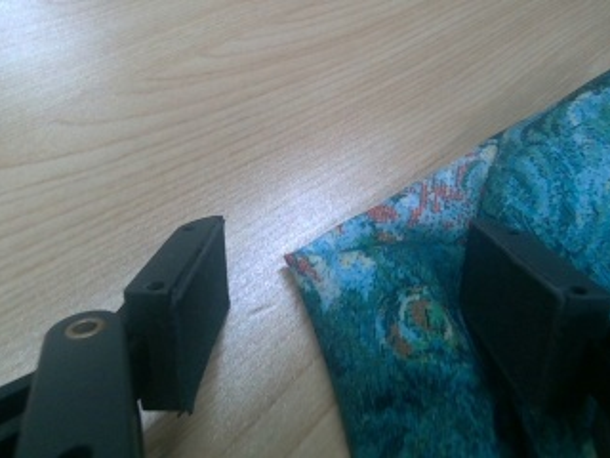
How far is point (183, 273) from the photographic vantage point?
73mm

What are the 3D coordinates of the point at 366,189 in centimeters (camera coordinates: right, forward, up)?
(2.0, 13.1, 1.2)

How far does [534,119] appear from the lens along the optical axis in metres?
0.116

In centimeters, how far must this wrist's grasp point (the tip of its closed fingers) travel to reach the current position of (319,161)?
3.6

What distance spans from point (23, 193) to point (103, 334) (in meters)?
0.070

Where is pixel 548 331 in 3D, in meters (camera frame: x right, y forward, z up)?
(0.040, 0.068, -0.017)

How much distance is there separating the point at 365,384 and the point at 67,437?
2.35 inches

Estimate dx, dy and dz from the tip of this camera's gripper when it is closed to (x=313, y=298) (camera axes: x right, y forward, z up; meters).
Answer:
(-0.008, -0.011, -0.010)

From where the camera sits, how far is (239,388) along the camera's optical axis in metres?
0.097

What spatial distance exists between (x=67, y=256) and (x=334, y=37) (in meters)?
0.125

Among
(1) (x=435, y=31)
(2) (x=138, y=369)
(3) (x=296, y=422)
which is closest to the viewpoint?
(2) (x=138, y=369)

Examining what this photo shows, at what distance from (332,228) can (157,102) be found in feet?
0.230

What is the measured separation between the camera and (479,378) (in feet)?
0.246

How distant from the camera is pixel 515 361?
2.96 inches

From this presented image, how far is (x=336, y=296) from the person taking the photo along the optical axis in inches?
3.87

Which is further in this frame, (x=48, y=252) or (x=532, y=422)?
(x=48, y=252)

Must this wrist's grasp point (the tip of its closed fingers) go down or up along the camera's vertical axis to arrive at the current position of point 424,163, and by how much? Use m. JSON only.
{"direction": "up", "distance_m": 0.030}

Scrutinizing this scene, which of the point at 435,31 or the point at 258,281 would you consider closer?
the point at 258,281

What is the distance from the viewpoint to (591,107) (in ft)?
0.351

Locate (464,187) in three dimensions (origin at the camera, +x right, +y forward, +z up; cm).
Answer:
(4.5, 11.6, 1.2)

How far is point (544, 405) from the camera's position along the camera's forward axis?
0.070 metres

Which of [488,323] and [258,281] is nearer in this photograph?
[488,323]

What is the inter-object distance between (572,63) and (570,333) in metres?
0.167

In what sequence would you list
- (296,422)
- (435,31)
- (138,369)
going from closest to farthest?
(138,369) < (296,422) < (435,31)

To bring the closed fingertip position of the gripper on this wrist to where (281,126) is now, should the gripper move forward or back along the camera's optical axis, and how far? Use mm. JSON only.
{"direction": "forward", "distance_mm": 24}

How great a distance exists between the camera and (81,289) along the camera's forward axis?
0.335 ft

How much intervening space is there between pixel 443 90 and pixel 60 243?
0.461ft
